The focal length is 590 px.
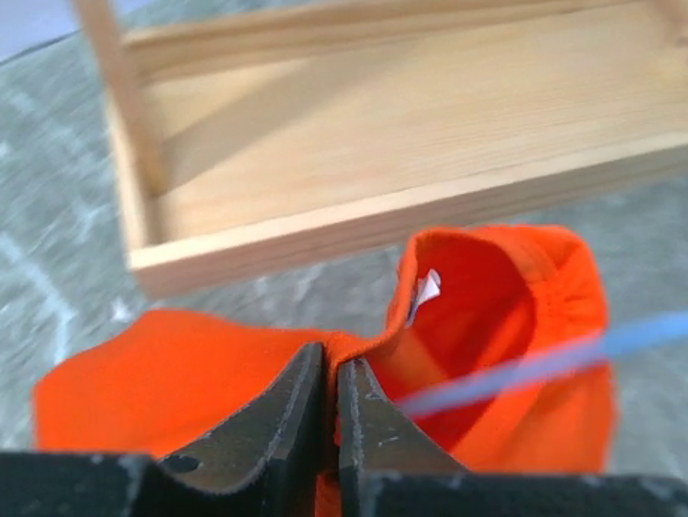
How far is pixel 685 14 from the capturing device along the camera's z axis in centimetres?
57.9

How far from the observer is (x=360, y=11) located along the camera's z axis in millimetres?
547

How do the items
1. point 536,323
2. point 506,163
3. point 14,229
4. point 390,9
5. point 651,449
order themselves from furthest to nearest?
point 390,9
point 506,163
point 14,229
point 651,449
point 536,323

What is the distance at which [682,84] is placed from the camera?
572mm

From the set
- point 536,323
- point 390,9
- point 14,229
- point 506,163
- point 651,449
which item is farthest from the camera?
point 390,9

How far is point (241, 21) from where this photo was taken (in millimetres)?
524

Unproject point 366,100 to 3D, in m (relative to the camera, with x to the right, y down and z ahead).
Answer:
(0.021, -0.144, 0.543)

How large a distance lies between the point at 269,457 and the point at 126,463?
4.7 centimetres

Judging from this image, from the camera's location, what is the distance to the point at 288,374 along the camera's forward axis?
12.0 cm

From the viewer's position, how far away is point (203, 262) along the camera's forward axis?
1.349 feet

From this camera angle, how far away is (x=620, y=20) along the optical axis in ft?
2.017

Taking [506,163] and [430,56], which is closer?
[506,163]

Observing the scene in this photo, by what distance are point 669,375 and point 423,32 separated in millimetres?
386

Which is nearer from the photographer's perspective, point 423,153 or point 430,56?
point 423,153

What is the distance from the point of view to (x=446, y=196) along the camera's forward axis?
43.2cm

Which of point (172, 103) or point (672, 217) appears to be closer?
point (672, 217)

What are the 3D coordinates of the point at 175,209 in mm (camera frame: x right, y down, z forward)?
(-135, -38, 474)

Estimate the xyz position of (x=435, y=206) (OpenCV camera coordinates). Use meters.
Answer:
(0.068, -0.038, 0.438)

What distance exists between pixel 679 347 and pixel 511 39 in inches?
13.36

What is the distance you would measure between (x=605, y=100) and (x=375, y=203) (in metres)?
0.282

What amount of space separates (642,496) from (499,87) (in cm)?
56.9

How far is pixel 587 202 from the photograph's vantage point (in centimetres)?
49.9

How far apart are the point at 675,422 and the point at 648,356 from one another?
50mm
